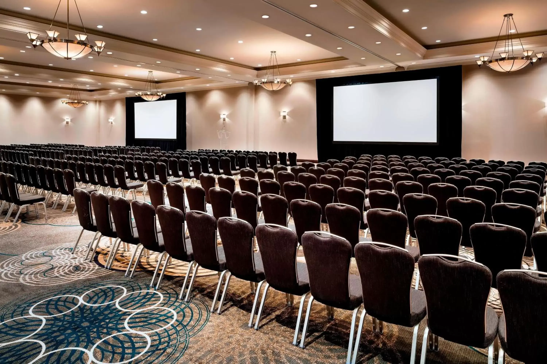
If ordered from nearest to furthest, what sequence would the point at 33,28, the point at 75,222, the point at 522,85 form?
the point at 75,222, the point at 33,28, the point at 522,85

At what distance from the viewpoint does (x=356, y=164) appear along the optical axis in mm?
9477

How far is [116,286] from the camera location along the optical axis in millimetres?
4023

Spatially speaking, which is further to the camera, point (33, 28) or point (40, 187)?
point (33, 28)

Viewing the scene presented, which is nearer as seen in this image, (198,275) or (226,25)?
(198,275)

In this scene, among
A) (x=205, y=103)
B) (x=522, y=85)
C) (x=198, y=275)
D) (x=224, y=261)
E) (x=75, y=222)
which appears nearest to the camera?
(x=224, y=261)

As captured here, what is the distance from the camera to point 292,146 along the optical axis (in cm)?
1905

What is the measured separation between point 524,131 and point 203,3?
11676 mm

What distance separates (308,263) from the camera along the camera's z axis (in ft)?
9.47

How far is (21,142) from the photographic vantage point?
2445 centimetres

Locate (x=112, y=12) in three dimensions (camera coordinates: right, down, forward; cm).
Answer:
(-408, -431, 978)

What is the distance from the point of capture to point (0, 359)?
106 inches

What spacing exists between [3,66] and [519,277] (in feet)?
66.3

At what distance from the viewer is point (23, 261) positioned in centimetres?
480

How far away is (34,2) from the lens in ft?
29.4

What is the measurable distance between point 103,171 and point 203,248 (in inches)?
247

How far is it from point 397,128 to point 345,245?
13777mm

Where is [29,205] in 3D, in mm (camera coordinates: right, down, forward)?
(-5225, 498, 8258)

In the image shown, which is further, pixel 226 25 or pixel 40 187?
pixel 226 25

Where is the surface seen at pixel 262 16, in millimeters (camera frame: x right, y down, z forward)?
(-244, -3675, 8516)

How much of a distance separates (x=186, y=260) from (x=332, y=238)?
1.72m

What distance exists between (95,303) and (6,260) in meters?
2.11

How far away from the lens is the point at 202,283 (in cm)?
410
